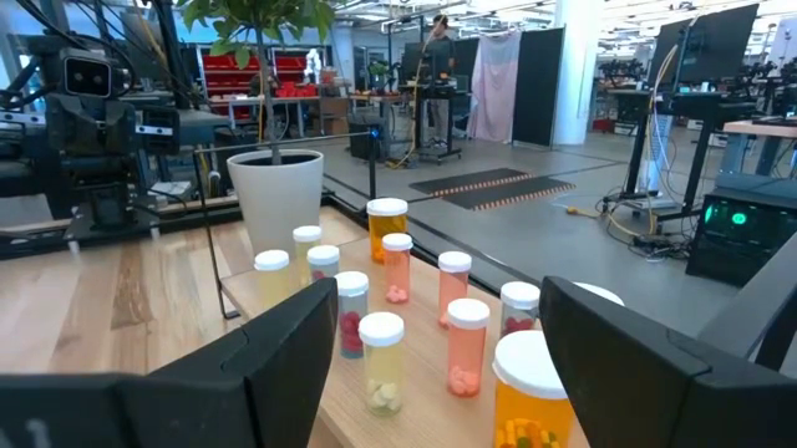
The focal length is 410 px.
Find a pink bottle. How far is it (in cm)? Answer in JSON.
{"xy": [468, 311], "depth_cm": 25.4}
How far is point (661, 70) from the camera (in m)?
3.300
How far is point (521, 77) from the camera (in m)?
5.432
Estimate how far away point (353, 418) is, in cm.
25.0
